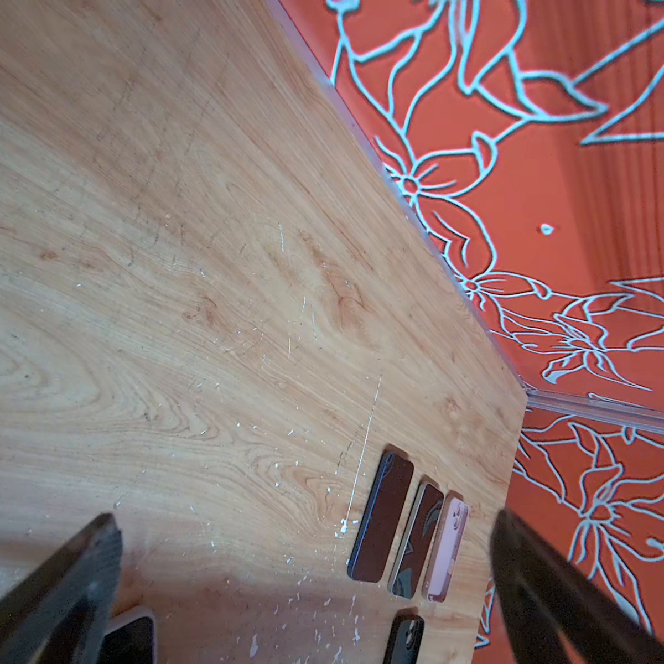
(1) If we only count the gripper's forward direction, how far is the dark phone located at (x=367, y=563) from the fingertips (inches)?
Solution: about 8.8in
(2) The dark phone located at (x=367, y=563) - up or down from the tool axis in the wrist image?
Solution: down
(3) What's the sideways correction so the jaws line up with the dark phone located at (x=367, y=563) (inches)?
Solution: right 3.4in
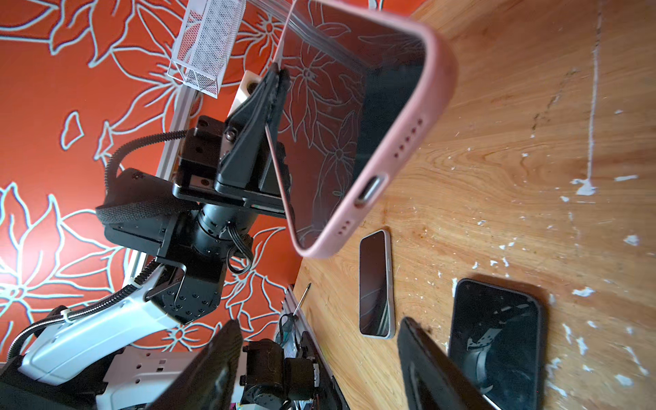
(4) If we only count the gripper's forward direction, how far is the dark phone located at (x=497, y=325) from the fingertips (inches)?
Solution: about 2.9in
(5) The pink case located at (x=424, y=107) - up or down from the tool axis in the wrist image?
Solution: up
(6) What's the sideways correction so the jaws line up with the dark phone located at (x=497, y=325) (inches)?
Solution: right 6.3in
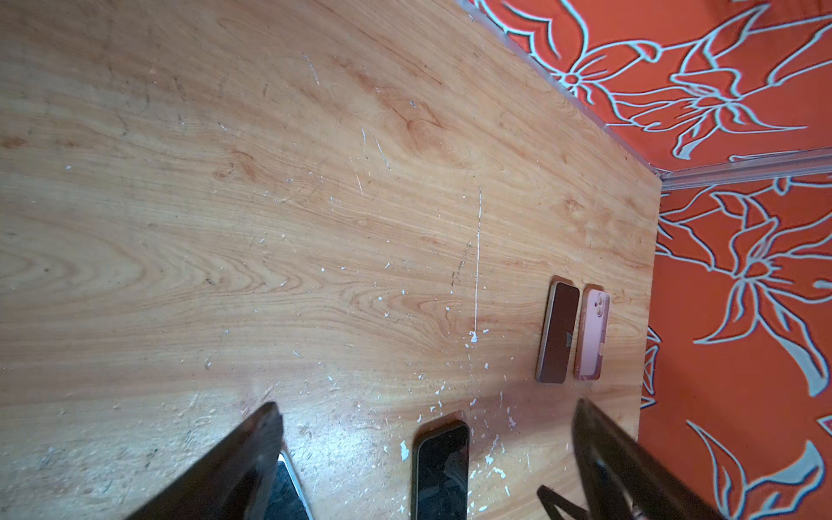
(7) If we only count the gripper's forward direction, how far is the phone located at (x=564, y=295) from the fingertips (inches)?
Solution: about 12.5in
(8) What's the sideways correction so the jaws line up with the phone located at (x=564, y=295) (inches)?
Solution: right 9.0in
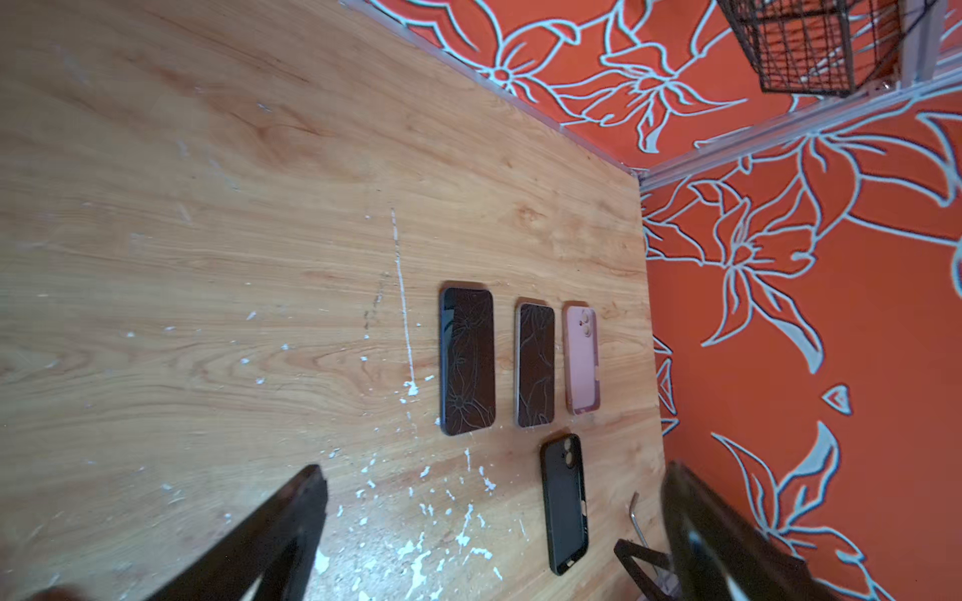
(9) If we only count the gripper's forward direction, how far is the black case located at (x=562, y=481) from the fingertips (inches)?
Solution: about 9.3in
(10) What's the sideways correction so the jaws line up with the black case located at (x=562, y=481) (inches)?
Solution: right 4.1in
